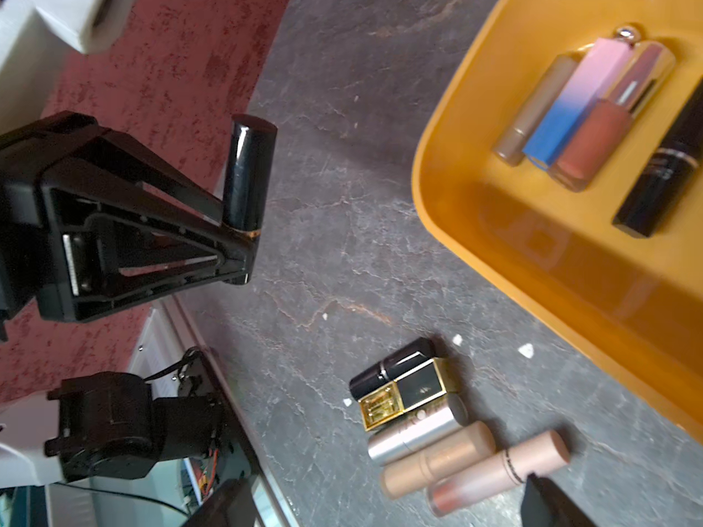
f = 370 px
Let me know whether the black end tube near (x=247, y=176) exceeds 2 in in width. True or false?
False.
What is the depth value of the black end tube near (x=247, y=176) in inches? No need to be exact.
Approximately 7 in.
